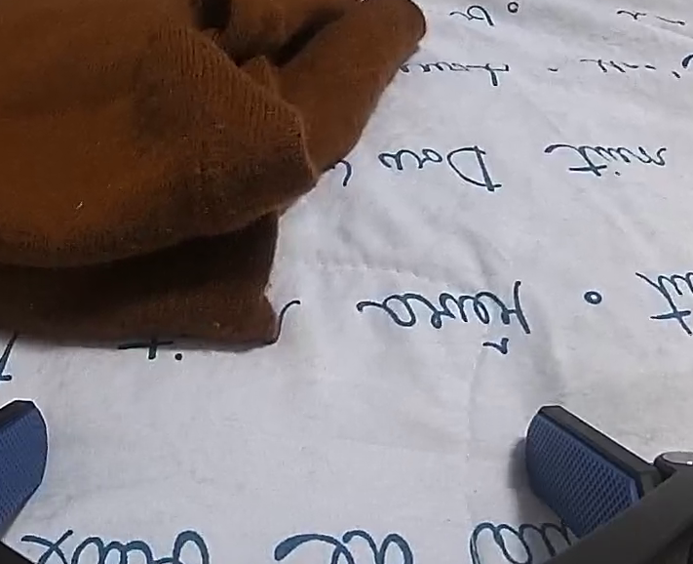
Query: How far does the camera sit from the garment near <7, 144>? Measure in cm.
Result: 17.0 cm
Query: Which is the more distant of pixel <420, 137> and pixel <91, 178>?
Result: pixel <420, 137>
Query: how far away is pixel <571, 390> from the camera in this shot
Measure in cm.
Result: 15.6 cm
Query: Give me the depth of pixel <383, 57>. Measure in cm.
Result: 24.8 cm
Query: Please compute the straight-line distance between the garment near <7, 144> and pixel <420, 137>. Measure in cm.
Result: 13.1 cm
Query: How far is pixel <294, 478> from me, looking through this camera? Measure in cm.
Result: 13.6 cm
